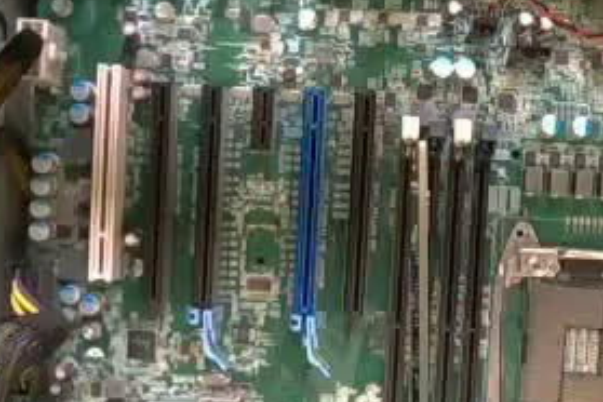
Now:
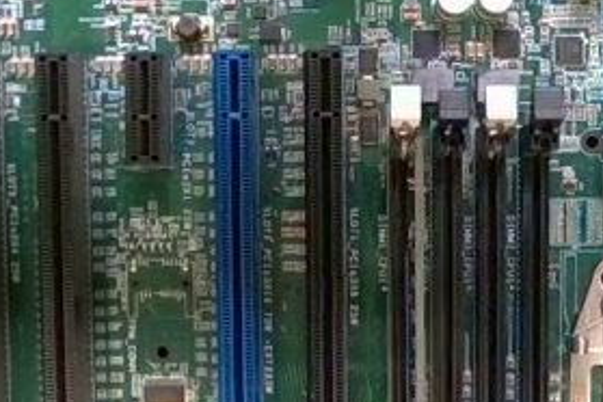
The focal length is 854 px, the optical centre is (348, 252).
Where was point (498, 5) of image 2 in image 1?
[466, 73]
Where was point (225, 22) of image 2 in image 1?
[310, 72]
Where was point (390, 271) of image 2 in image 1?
[395, 221]
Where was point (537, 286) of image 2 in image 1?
[479, 235]
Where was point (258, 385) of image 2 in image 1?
[315, 282]
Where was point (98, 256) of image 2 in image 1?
[227, 202]
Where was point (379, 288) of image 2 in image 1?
[388, 231]
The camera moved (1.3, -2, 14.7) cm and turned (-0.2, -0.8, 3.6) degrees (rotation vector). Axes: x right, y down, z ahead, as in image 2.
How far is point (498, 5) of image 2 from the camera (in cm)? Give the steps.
Same point in image 1: (466, 73)
Lens distortion: small
With the camera's turn undone = (466, 73) rotated by (0.2, 0.8, -3.6) degrees = (467, 62)
Disparity in y = 62 - 5 = 57 px
Pixels from centre = 62 - 252 = -190 px
Depth = (focal length * move down - pixels from centre * move ahead) / disparity = (854 * (-2) - (-190) * 14.7) / 57 = (-1708 - (-2793)) / 57 = 1085 / 57 = 19.0 cm
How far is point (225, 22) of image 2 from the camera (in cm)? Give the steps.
Same point in image 1: (310, 72)
Lens distortion: small
With the camera's turn undone = (310, 72) rotated by (0.2, 0.8, -3.6) degrees = (311, 71)
Disparity in x = 311 - 225 = 86 px
Pixels from centre = 311 - 348 = -37 px
Depth = (focal length * move right - pixels from centre * move ahead) / disparity = (854 * 1.3 - (-37) * 14.7) / 86 = (1110.2 - (-543.9)) / 86 = 1654.1 / 86 = 19.2 cm
